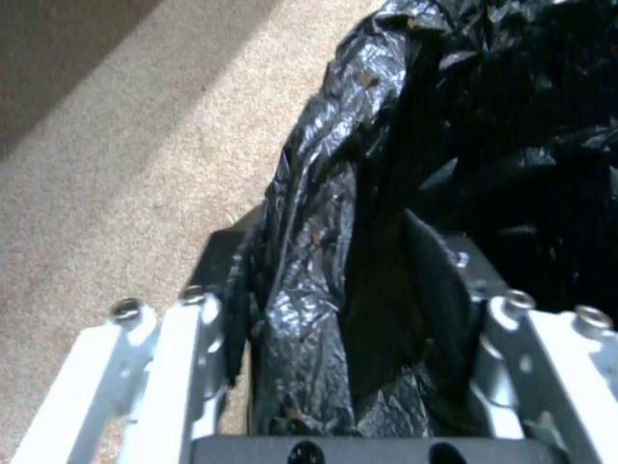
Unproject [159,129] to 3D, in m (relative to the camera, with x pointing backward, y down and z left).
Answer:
(-0.425, -0.104, 0.201)

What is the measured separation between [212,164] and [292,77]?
162 mm

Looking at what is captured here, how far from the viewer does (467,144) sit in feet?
0.551

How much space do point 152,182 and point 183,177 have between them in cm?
3.8

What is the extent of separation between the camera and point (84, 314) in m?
0.339

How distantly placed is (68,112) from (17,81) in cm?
7.2

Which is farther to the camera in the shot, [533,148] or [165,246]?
[165,246]

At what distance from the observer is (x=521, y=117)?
16.6 cm

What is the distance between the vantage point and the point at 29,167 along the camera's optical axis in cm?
39.1

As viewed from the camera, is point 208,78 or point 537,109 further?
point 208,78

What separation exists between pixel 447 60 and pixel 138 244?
358 mm

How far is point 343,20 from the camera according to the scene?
1.738 ft

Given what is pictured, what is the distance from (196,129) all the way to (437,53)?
0.361 meters

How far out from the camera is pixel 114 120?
1.399ft

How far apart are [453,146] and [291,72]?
0.361 meters

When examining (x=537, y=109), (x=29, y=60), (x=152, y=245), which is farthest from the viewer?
(x=29, y=60)

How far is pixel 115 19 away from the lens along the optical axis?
18.75 inches

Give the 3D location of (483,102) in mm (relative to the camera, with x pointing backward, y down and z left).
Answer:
(-158, -49, -89)

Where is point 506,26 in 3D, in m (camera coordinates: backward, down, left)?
(-0.149, -0.073, -0.095)

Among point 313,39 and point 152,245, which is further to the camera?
point 313,39

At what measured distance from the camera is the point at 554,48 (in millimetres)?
154

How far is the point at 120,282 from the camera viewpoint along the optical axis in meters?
0.354

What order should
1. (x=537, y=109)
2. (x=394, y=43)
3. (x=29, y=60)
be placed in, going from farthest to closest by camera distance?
(x=29, y=60) → (x=537, y=109) → (x=394, y=43)
